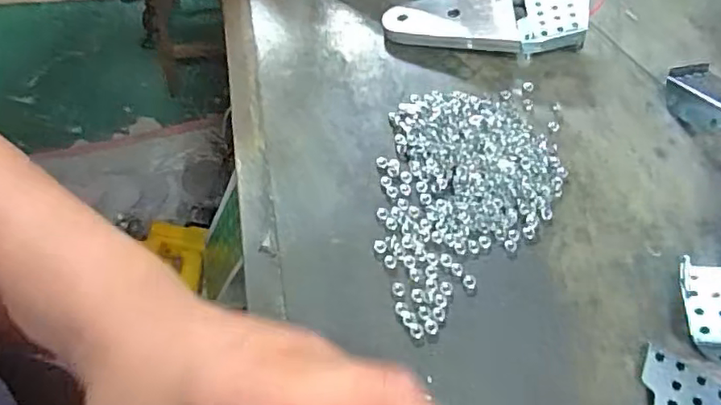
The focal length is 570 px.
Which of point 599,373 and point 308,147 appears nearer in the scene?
point 599,373

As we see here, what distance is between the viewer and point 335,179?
13.38 inches

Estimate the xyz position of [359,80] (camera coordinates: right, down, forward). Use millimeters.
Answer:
(1, -82, 381)

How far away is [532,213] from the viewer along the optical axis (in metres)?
0.315

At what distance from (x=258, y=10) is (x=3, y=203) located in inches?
8.80

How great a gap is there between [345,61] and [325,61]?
0.045 ft

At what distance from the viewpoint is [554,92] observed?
370mm

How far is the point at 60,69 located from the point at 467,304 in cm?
161.7

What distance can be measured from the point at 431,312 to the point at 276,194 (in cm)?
11.4

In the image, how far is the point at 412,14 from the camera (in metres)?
0.396

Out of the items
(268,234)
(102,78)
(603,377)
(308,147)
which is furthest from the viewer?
(102,78)

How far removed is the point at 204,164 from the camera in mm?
1349

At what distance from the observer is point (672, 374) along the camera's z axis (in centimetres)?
26.2

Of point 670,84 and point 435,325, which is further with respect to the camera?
point 670,84

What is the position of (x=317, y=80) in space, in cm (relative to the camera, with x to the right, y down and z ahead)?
(-2.7, -8.2, 38.4)

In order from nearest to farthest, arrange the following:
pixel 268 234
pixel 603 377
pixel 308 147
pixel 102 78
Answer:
pixel 603 377, pixel 268 234, pixel 308 147, pixel 102 78

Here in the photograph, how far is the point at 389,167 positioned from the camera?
13.29 inches

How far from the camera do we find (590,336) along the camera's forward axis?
0.919ft

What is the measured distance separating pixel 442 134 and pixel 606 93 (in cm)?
12.1

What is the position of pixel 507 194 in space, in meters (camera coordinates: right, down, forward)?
(0.086, -0.005, 0.319)

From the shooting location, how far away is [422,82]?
37.8cm

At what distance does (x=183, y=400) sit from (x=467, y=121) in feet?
0.737
